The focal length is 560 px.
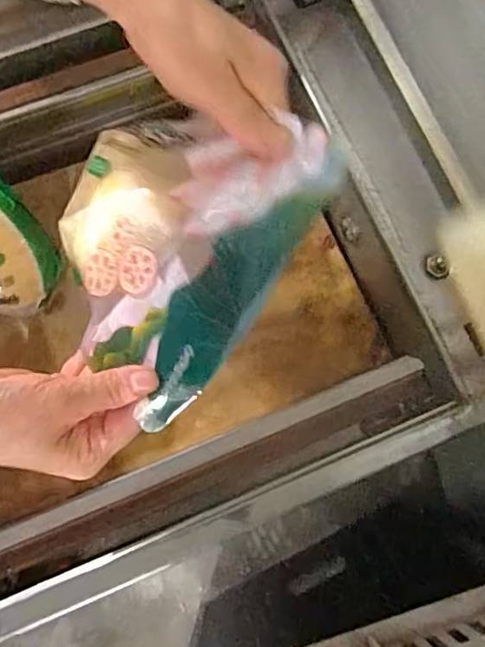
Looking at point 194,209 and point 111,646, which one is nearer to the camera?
point 194,209

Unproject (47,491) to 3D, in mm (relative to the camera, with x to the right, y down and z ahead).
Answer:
(-164, 142, 477)

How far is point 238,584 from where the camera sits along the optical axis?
3.162 ft

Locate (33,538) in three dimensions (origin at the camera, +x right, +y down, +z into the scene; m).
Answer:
(-0.147, 0.151, 0.400)

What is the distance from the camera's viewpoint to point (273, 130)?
0.311m

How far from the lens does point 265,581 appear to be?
0.962 metres

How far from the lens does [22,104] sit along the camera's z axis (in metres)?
0.482

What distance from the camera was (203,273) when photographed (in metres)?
0.324

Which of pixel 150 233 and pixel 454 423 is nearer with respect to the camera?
pixel 150 233

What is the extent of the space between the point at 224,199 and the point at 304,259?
8.00 inches

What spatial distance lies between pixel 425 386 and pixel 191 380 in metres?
0.200

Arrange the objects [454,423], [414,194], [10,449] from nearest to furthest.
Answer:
1. [10,449]
2. [454,423]
3. [414,194]

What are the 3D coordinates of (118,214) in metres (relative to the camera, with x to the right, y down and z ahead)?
(-0.078, -0.069, 0.355)

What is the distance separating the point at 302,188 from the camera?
306 mm

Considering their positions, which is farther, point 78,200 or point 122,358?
point 78,200

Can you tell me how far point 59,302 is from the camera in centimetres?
51.4

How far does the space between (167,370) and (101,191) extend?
134 millimetres

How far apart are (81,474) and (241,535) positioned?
0.745m

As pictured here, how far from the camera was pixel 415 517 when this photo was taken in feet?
3.121

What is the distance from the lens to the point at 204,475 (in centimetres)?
41.9

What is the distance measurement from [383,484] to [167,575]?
405 mm

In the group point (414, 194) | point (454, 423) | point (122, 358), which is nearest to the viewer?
point (122, 358)

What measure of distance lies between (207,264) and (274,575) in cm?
79.5
